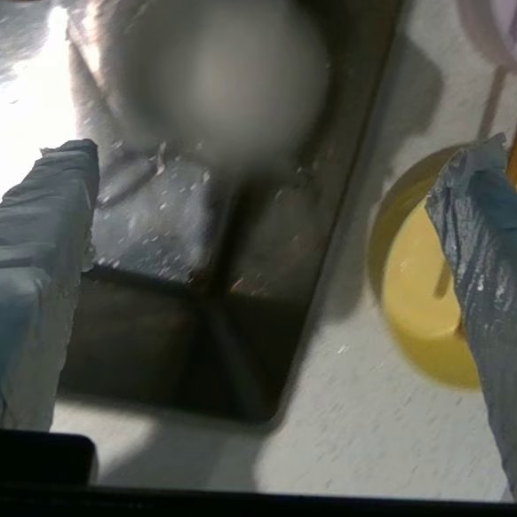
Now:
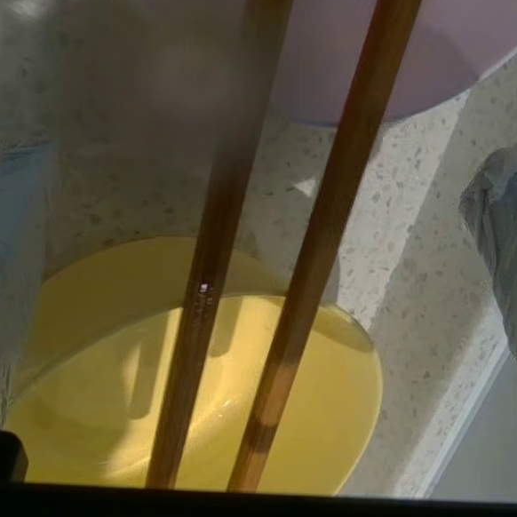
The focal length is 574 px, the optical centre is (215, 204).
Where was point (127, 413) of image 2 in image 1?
[436, 283]
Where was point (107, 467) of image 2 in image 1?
[420, 318]
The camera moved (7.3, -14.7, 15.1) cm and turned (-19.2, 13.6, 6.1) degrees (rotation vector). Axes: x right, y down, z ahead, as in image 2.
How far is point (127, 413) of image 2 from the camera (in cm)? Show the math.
In image 1: (436, 283)
Lens distortion: small
Corrected for the turn = (436, 283) rotated by (19.2, -13.6, -6.1) degrees = (288, 73)
Parallax in y = 73 − 413 = -340 px
Pixels from centre = 73 − 204 = -131 px
Depth = (focal length × move down − pixels from centre × move ahead) / parallax = (574 × (-14.7) − (-131) × 15.1) / (-340) = (-8437.8 − (-1978.1)) / (-340) = -6459.7 / (-340) = 19.0 cm
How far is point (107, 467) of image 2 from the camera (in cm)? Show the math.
In image 1: (420, 318)
Lens distortion: small
Corrected for the turn = (420, 318) rotated by (19.2, -13.6, -6.1) degrees = (275, 108)
Parallax in y = 108 − 467 = -359 px
Pixels from centre = 108 − 204 = -96 px
Depth = (focal length × move down − pixels from centre × move ahead) / parallax = (574 × (-14.7) − (-96) × 15.1) / (-359) = (-8437.8 − (-1449.6)) / (-359) = -6988.2 / (-359) = 19.5 cm
